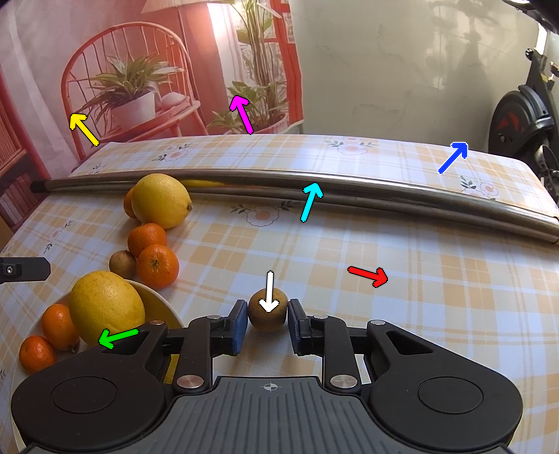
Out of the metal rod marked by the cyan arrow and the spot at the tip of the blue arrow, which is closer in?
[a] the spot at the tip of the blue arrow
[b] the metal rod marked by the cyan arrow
b
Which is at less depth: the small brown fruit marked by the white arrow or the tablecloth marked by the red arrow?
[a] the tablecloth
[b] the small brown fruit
b
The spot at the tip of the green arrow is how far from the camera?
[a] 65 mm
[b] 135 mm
b
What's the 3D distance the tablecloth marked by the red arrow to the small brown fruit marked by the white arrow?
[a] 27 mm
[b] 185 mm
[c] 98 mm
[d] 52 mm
c
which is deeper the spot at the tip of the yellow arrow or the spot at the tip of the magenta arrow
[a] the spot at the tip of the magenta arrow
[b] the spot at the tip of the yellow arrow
a
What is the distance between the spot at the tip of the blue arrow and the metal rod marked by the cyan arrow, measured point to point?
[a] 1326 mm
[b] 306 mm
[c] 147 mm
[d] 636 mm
a
